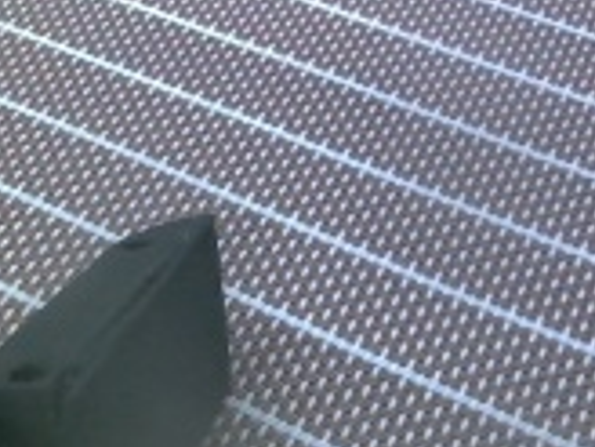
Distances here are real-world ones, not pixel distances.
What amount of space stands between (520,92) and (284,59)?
0.039m

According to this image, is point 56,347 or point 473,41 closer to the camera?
point 56,347

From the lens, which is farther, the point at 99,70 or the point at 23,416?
the point at 99,70

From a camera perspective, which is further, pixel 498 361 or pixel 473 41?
pixel 473 41

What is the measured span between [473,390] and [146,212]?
0.054m

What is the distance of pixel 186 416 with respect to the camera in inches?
3.34

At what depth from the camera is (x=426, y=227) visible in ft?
0.368

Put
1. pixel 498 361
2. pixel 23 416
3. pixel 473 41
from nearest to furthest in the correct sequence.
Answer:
pixel 23 416
pixel 498 361
pixel 473 41

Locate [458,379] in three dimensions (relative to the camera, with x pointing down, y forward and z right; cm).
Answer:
(2.0, 10.1, 2.1)

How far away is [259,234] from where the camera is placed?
116 mm

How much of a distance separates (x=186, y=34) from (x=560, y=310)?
77mm

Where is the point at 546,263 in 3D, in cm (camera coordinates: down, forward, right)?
(0.6, 10.6, 3.5)

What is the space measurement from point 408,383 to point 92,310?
0.044m

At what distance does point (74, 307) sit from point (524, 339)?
5.7 cm

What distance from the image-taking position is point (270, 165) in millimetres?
122

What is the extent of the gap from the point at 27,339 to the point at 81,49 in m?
0.080

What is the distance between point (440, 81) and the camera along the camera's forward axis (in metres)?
0.124

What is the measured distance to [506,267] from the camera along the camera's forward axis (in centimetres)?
10.7

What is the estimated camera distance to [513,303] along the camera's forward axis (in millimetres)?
104

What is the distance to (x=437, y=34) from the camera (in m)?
0.129

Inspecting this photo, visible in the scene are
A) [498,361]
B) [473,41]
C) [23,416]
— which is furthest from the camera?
[473,41]

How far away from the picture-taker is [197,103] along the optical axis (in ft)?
0.427

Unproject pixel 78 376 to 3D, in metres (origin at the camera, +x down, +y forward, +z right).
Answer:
(0.012, 0.066, -0.017)
